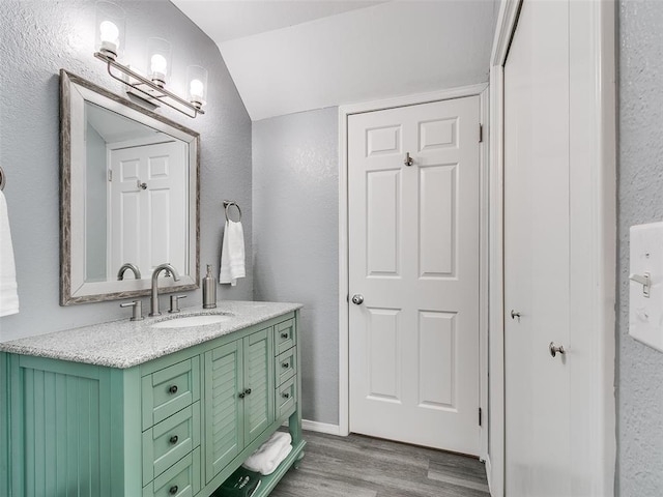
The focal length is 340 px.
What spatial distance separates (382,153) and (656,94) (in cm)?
181

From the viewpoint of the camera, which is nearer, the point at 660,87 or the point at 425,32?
the point at 660,87

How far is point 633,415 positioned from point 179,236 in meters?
1.86

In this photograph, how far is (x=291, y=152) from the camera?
7.64 ft

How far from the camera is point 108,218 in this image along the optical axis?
1458 millimetres

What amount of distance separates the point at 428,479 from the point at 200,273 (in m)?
1.65

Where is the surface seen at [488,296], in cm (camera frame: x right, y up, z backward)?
(86, -26, -188)

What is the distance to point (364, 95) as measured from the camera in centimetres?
214

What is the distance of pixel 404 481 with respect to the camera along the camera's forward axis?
176cm

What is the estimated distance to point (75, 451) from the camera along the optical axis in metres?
1.03

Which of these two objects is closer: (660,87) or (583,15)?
(660,87)

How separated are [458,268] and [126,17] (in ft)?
6.72

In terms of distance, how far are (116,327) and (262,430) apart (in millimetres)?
786

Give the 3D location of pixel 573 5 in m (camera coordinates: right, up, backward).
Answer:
(0.43, 0.43, -0.61)

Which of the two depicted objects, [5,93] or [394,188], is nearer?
[5,93]

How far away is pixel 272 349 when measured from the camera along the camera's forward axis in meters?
1.70

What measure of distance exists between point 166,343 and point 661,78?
1.27 m

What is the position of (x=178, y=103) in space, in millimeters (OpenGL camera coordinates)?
(-794, 756, -1783)

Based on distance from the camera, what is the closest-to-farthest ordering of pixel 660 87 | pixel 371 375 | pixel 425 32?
pixel 660 87 → pixel 425 32 → pixel 371 375

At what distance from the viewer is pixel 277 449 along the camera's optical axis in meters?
1.70

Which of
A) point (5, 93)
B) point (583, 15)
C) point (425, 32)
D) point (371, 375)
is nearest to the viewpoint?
point (583, 15)

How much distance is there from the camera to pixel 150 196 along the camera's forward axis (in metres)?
1.67

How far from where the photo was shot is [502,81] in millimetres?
1566
